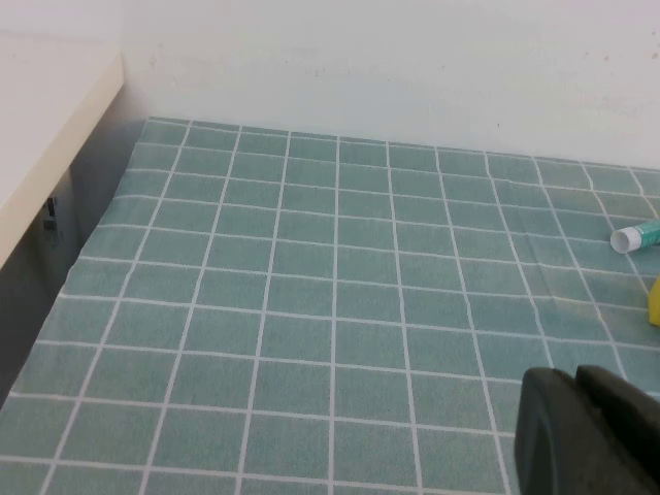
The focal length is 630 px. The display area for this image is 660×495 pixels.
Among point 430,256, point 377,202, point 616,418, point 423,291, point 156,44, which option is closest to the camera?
point 616,418

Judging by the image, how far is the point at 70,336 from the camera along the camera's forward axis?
0.375 meters

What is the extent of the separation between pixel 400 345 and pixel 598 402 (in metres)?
0.304

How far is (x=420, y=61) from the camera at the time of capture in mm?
562

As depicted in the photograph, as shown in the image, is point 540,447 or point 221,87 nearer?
point 540,447

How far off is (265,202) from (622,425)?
42.7 centimetres

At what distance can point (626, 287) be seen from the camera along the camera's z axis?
0.473 metres

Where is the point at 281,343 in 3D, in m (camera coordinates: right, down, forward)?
(-0.032, 0.056, 0.391)

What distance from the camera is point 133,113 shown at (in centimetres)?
59.9

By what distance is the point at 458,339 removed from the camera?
411 millimetres

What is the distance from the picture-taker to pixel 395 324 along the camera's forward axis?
1.363ft

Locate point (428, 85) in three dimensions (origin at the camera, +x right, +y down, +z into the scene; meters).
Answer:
(0.088, -0.154, 0.575)

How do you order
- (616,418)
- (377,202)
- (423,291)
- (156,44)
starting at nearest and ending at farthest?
(616,418) → (423,291) → (377,202) → (156,44)

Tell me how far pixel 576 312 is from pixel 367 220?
0.556 feet

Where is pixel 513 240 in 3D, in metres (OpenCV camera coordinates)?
(0.145, -0.010, 0.504)

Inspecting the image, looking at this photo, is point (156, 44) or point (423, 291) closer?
point (423, 291)

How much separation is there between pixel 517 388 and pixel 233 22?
38.0cm

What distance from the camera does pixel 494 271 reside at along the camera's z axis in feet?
1.541

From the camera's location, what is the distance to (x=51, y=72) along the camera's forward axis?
0.525 meters

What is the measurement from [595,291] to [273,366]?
9.81 inches

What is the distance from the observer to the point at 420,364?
39.1cm

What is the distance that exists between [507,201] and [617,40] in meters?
0.168

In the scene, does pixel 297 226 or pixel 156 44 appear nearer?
pixel 297 226
